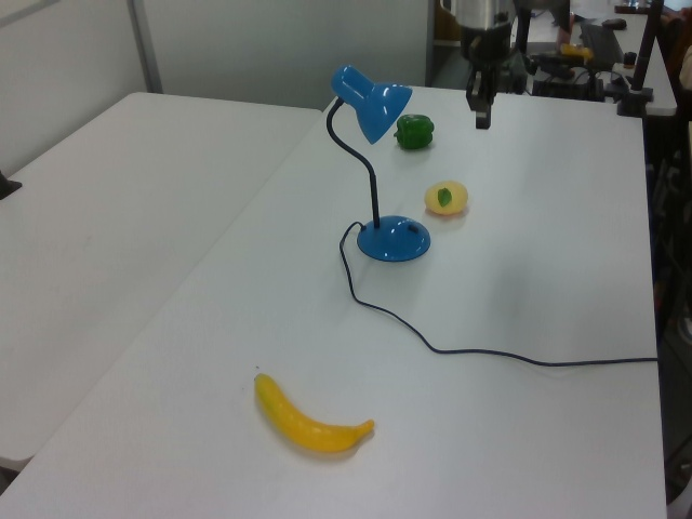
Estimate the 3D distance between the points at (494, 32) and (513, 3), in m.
0.046
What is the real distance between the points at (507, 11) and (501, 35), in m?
0.036
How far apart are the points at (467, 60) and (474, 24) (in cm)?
6.1
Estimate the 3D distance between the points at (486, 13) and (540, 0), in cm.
12.3
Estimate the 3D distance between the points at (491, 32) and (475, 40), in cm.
2.5
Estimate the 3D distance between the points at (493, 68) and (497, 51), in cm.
5.7
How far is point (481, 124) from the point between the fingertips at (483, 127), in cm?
1.7
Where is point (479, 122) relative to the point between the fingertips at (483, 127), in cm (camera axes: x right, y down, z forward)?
-1.1, -0.3, -1.8
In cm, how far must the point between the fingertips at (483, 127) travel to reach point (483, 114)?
3.5
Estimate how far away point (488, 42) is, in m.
0.968
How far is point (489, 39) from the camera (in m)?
0.965
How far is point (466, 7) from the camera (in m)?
0.942
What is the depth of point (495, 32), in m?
0.964
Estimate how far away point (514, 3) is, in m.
0.946
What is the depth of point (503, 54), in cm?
98.8
